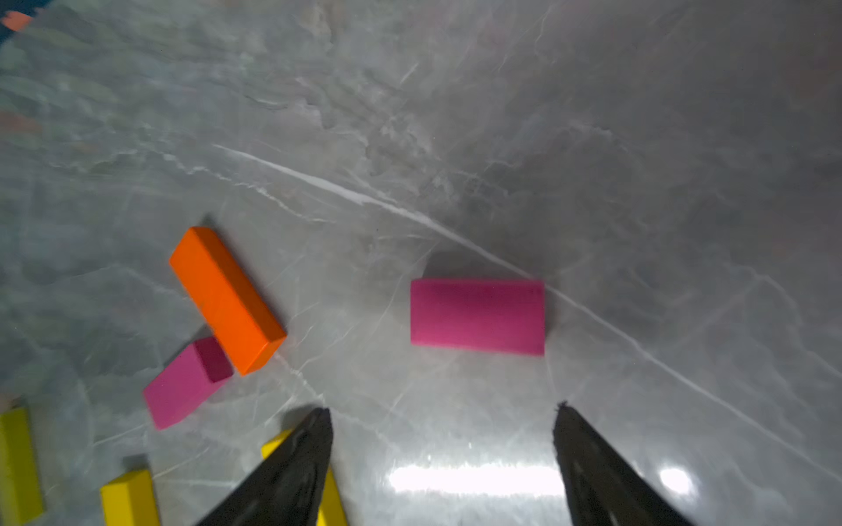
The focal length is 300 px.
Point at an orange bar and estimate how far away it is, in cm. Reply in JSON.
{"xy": [250, 333], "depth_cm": 17.2}
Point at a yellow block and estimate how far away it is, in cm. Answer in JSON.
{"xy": [127, 494], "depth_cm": 20.5}
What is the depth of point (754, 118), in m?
0.112
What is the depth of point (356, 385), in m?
0.166
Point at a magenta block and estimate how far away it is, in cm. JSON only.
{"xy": [487, 314], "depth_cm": 13.0}
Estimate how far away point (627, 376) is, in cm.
12.5
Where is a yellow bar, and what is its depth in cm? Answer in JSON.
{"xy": [331, 499], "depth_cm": 16.2}
